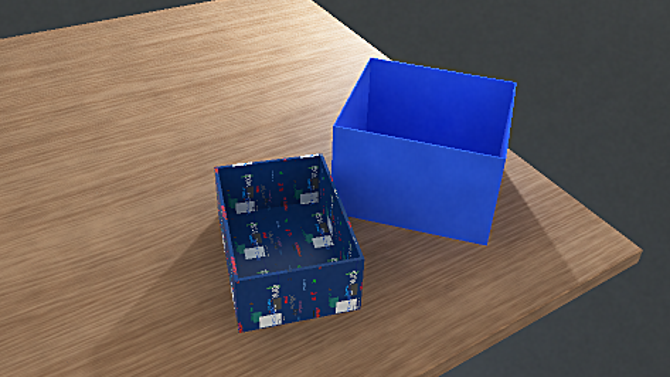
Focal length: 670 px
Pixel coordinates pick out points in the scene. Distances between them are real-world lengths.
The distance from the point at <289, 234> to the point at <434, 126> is 0.33 m.
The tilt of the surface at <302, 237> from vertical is 90 degrees.
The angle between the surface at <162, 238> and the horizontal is 0 degrees.
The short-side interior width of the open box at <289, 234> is 0.15 m.
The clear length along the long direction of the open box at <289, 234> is 0.22 m.
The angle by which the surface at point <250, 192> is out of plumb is 0 degrees.
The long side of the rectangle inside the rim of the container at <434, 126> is 0.24 m.
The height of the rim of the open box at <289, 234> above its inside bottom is 0.09 m.
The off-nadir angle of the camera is 51 degrees.
